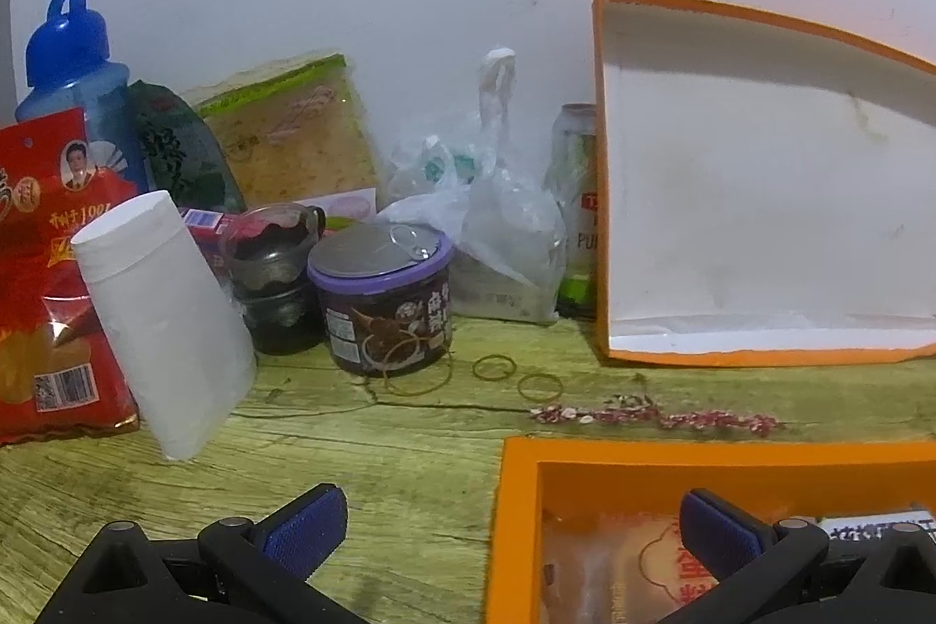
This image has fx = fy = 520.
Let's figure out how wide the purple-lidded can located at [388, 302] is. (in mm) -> 92 millimeters
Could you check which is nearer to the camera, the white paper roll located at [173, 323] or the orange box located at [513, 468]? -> the orange box
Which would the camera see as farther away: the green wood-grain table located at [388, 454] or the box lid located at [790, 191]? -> the box lid
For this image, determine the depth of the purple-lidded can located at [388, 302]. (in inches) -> 13.1 inches
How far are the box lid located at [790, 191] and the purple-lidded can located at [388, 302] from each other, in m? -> 0.323 meters
